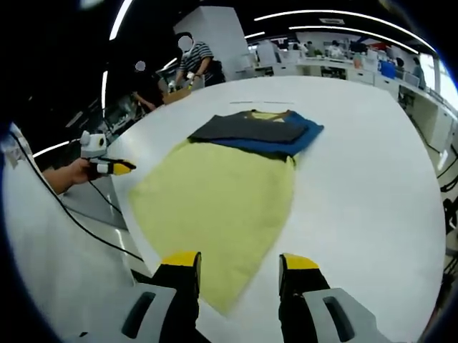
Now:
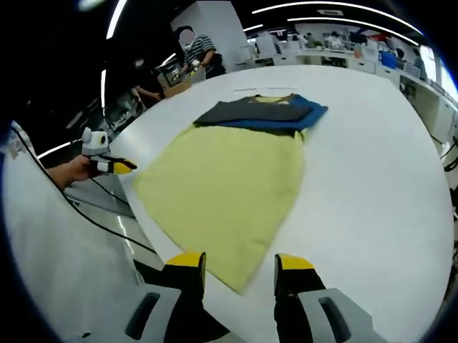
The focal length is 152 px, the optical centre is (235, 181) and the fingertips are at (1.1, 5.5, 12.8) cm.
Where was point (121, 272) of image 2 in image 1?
[119, 280]
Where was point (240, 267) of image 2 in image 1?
[226, 291]
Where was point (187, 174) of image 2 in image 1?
[180, 193]
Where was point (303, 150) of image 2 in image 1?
[294, 176]
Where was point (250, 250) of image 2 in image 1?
[236, 276]
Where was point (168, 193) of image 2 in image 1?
[162, 211]
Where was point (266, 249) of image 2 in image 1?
[251, 275]
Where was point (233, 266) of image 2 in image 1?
[220, 289]
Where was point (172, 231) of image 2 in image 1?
[163, 249]
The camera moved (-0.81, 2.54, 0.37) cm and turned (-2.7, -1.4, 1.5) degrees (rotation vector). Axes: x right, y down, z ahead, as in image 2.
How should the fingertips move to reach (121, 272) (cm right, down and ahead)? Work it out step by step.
Same point in image 1: (119, 280)
Lens distortion: too large to triangulate
Depth: about 15.5 cm
Right of the camera: about -18.1 cm
Down from the camera: about 14.4 cm
Offset = (right, down, depth) - fingertips = (-18.1, 14.4, 15.5) - (1.1, 5.5, 12.8) = (-19.2, 8.9, 2.7) cm
Is that point where the fingertips would close? no
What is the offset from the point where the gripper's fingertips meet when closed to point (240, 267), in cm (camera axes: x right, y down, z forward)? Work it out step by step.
Same point in image 1: (226, 291)
Lens distortion: too large to triangulate
Depth: about 13.5 cm
Right of the camera: about 0.5 cm
Down from the camera: about 8.6 cm
Offset = (right, down, depth) - fingertips = (0.5, 8.6, 13.5) - (1.1, 5.5, 12.8) = (-0.6, 3.1, 0.7) cm
Is that point where the fingertips would close? no
